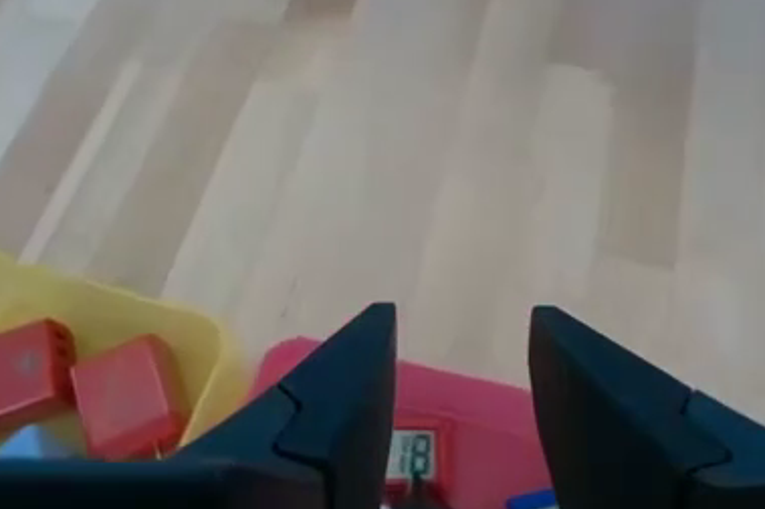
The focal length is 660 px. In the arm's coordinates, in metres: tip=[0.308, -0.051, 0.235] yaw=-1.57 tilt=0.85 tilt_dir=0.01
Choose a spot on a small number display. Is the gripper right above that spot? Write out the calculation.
Small number display: pixel (414, 453)
Spot straight below the gripper: (429, 491)
Error right in the image ≈ -0.006 m
Error up in the image ≈ 0.019 m
Image right, in the arm's axes = (cos(yaw), sin(yaw)) = (cos(-1.57), sin(-1.57)) = (0.001, -1.000)
Image up, in the arm's axes = (-sin(yaw), cos(yaw)) = (1.000, 0.001)
Move = error right × image right + error up × image up = -0.006 × (0.001, -1.000) + 0.019 × (1.000, 0.001) = (0.019, 0.006) m
Target = tip + move = (0.308, -0.051) + (0.019, 0.006) = (0.327, -0.045) m
Distance to move = √(0.019² + 0.006²) = 0.01992 m
Lined up (within 0.02 m)? 0.01992 < 0.02, so yes
